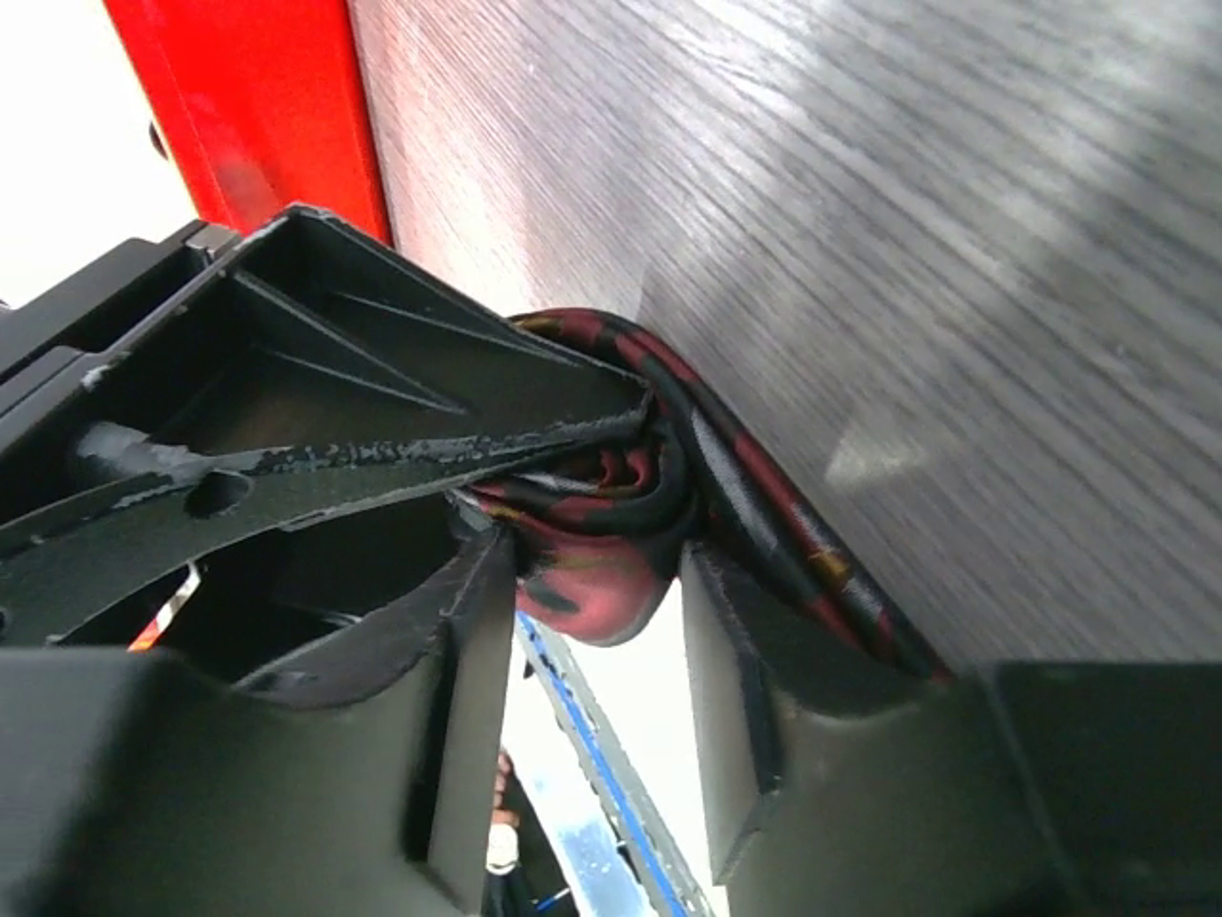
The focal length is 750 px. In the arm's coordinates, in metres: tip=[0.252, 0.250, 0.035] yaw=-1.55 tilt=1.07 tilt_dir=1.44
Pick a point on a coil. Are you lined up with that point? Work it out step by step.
Coil: pixel (573, 528)
Going straight down, the gripper lands at: (705, 504)
Gap right in the picture ≈ 0.003 m
Gap up in the picture ≈ 0.012 m (measured in the arm's xy plane; from this camera angle, the point appears below the landing spot)
Picture right, in the arm's axes = (cos(yaw), sin(yaw)) = (cos(-1.55), sin(-1.55)) = (0.021, -1.000)
Picture up, in the arm's axes = (-sin(yaw), cos(yaw)) = (1.000, 0.021)
Move = gap right × picture right + gap up × picture up = 0.003 × (0.021, -1.000) + 0.012 × (1.000, 0.021) = (0.012, -0.003) m
Target = tip + move = (0.252, 0.250) + (0.012, -0.003) = (0.264, 0.247) m
Length of the move = √(0.012² + (-0.003)²) = 0.012 m
Lined up (within 0.02 m)? 0.012 < 0.02, so yes
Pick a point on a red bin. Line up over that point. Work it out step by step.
Red bin: pixel (268, 96)
Going straight down, the gripper lands at: (705, 504)
Gap right in the picture ≈ -0.232 m
Gap up in the picture ≈ 0.026 m
Picture right, in the arm's axes = (cos(yaw), sin(yaw)) = (cos(-1.55), sin(-1.55)) = (0.021, -1.000)
Picture up, in the arm's axes = (-sin(yaw), cos(yaw)) = (1.000, 0.021)
Move = gap right × picture right + gap up × picture up = -0.232 × (0.021, -1.000) + 0.026 × (1.000, 0.021) = (0.021, 0.233) m
Target = tip + move = (0.252, 0.250) + (0.021, 0.233) = (0.273, 0.483) m
Length of the move = √(0.021² + 0.233²) = 0.234 m
Lined up before moving (within 0.02 m)? 0.234 ≥ 0.02, so no
